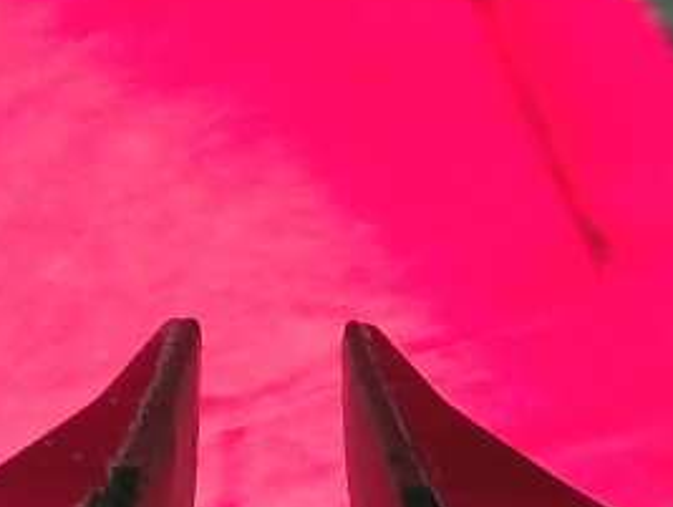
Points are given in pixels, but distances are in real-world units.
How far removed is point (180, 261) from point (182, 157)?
0.029m

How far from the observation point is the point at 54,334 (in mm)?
253

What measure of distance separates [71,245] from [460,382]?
0.339ft

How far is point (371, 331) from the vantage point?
5.56 inches

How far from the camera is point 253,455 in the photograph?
278 mm

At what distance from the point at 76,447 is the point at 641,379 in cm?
18.5

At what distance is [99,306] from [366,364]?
0.138 meters

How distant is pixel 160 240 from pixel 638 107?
11.1 cm

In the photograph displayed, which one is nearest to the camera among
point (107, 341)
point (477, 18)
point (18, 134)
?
point (477, 18)

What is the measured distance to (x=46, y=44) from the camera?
0.664 feet

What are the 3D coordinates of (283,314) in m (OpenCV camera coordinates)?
(-0.013, 0.015, 0.245)

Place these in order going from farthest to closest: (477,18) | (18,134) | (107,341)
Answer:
(107,341), (18,134), (477,18)

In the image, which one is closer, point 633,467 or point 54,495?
point 54,495

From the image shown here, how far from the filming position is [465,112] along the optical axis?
0.683 ft

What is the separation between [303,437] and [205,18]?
0.126 m

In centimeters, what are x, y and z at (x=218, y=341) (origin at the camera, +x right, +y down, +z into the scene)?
(-3.0, 2.2, 25.1)

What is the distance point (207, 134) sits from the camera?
0.706ft

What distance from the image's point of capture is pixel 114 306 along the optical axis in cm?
24.6

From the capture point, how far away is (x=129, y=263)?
0.780 ft

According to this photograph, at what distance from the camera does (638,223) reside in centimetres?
22.3

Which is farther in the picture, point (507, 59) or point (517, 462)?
point (507, 59)

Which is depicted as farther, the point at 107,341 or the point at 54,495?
the point at 107,341

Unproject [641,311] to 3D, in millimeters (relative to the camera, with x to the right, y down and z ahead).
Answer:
(72, 13, 238)
